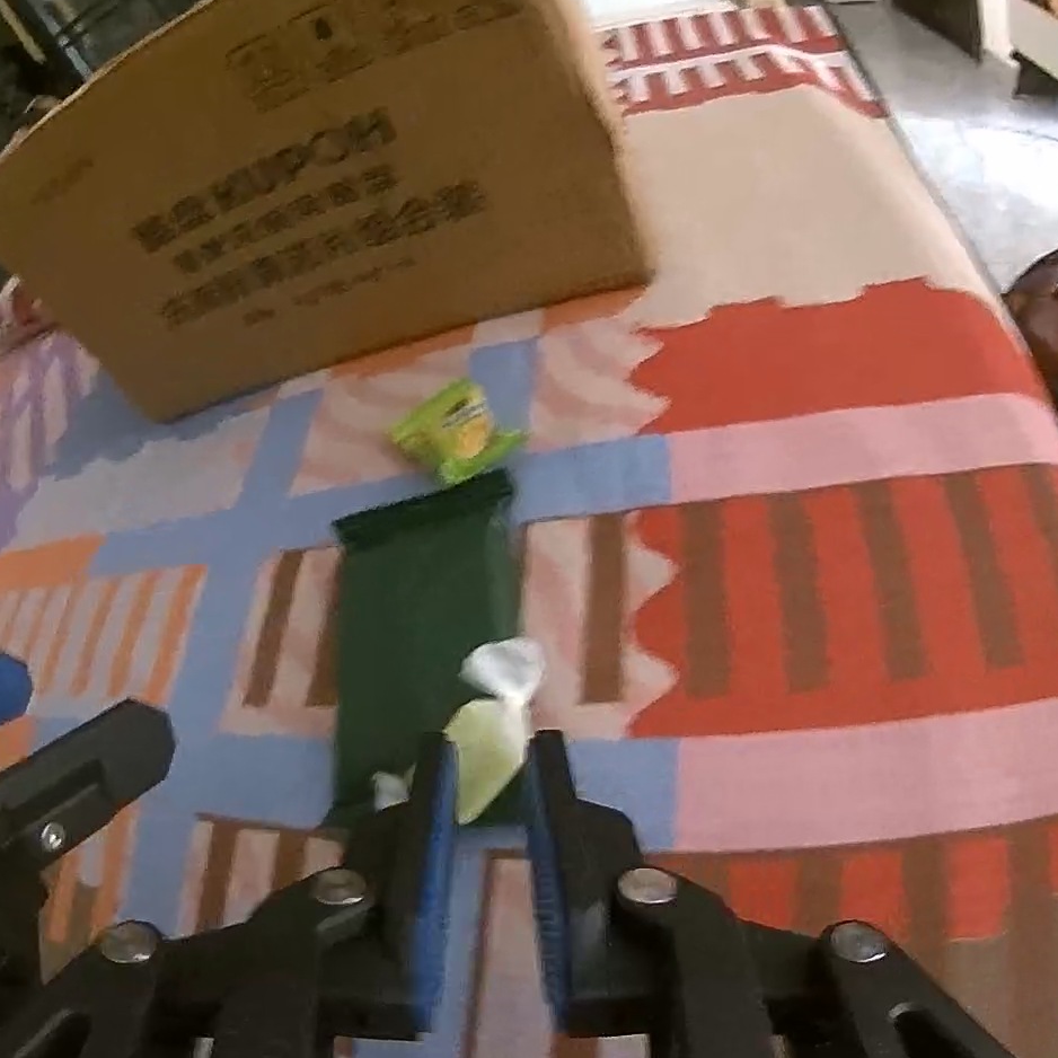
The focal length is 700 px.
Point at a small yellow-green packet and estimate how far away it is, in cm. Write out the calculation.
Position in the image: (450, 432)
Endpoints: (422, 466), (488, 406)
Span in the image = √((488 - 422)² + (466 - 406)²) = 89 px
Actual span ≈ 2.6 cm
Distance = focal length × actual span / span in the image = 700 × 2.6 / 89 = 20.4 cm
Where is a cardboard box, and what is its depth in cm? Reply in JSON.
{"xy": [362, 151], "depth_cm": 18.0}
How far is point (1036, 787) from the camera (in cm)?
10.3
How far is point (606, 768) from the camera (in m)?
0.143
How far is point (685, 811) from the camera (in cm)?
13.2
